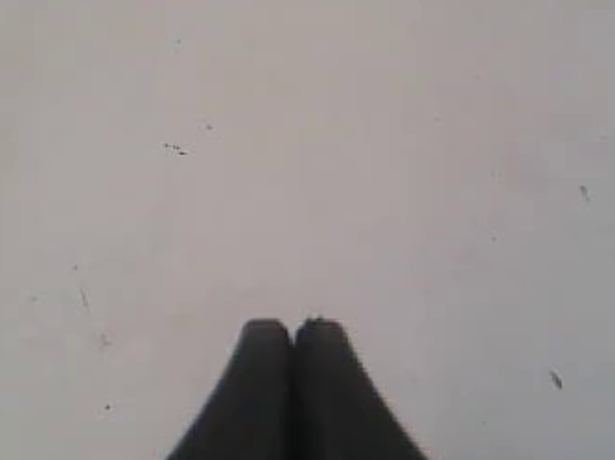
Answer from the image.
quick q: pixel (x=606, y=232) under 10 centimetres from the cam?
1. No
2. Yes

1. No

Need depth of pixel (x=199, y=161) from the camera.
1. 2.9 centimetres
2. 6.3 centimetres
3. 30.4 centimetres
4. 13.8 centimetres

3. 30.4 centimetres

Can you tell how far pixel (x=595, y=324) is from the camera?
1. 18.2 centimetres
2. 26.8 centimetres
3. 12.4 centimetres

2. 26.8 centimetres

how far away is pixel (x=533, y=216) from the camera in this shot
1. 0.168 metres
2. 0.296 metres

2. 0.296 metres

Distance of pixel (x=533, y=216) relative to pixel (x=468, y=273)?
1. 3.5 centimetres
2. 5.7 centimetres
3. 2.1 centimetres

1. 3.5 centimetres

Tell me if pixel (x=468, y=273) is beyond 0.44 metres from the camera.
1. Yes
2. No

2. No

